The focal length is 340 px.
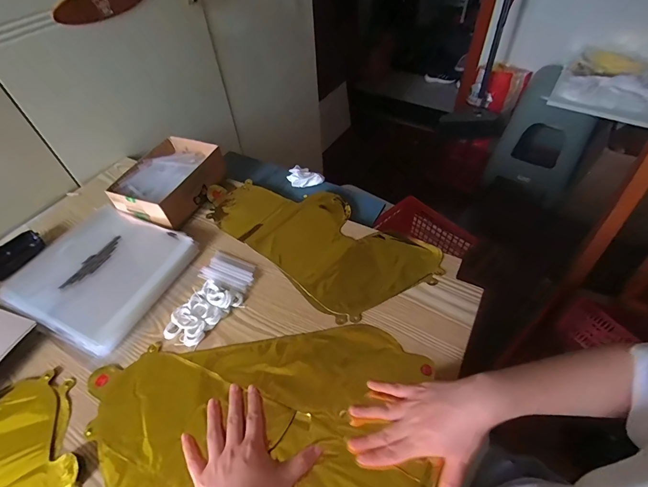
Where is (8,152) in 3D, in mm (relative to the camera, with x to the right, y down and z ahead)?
(-582, -167, 629)

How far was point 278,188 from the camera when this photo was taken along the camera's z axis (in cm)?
72.5

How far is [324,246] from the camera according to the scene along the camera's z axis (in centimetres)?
59.1

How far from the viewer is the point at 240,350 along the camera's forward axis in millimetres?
475

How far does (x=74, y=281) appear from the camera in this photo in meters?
0.539

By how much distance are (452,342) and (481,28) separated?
5.828 feet

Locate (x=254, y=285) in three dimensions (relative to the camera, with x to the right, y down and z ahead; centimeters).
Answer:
(-11.0, 6.7, 54.3)

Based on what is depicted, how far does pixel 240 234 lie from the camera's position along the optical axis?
0.622 meters

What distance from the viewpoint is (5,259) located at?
58.8 centimetres

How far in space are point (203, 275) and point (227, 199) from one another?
19.4 centimetres

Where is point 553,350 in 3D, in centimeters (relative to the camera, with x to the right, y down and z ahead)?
(52.6, 24.4, 78.1)

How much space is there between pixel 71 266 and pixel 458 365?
2.000ft

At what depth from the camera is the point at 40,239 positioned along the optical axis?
2.045 feet

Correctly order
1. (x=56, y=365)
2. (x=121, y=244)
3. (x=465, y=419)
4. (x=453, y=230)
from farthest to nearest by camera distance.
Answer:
(x=453, y=230), (x=121, y=244), (x=56, y=365), (x=465, y=419)

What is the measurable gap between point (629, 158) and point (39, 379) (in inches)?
86.71

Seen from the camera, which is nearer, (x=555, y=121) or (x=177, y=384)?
(x=177, y=384)

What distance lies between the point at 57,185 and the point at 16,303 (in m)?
0.304

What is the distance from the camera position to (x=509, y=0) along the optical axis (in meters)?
1.534

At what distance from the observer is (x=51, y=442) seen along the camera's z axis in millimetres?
412

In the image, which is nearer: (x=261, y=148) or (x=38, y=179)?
(x=38, y=179)

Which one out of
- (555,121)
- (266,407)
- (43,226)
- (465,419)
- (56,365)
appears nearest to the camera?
(465,419)

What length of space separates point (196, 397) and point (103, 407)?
0.387 ft

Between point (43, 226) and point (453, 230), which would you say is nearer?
point (43, 226)
